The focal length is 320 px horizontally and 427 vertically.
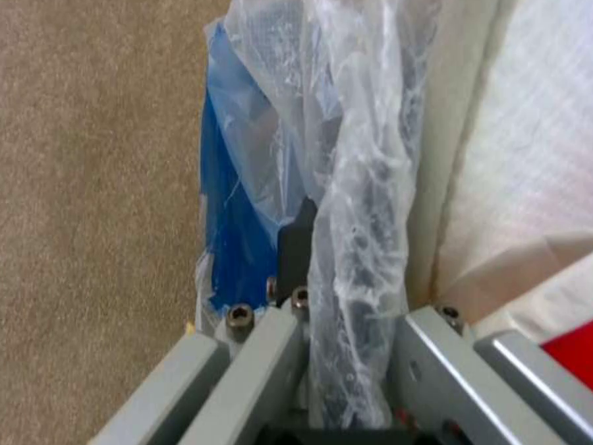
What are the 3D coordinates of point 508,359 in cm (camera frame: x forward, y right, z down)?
(8.0, 5.2, 2.5)

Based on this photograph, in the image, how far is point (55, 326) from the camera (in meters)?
0.318

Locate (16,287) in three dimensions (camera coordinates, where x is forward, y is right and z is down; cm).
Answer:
(31.4, -28.2, 4.9)

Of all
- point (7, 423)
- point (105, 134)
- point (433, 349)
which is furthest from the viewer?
point (105, 134)

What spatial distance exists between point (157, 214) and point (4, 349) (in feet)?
0.559

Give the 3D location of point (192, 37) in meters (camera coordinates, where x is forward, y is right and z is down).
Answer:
(0.424, -0.139, -0.185)

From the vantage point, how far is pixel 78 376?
317mm

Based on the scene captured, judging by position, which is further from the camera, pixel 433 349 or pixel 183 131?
pixel 183 131

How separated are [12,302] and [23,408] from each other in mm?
78

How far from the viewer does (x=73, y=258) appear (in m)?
0.334

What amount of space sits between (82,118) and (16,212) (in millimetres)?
100

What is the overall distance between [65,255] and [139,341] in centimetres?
10.3

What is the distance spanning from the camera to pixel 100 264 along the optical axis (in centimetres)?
34.1

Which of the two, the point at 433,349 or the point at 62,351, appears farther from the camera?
the point at 62,351

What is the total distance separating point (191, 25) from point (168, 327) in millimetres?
296

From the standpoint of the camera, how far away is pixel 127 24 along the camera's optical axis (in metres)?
0.399

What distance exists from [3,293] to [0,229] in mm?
50

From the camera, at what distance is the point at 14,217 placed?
0.324 metres

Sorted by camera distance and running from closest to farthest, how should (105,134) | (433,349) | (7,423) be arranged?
1. (433,349)
2. (7,423)
3. (105,134)

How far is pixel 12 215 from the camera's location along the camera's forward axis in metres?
0.324

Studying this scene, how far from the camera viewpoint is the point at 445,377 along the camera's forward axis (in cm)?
7.7

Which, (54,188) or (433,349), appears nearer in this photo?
(433,349)

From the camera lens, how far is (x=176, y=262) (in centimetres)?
36.6
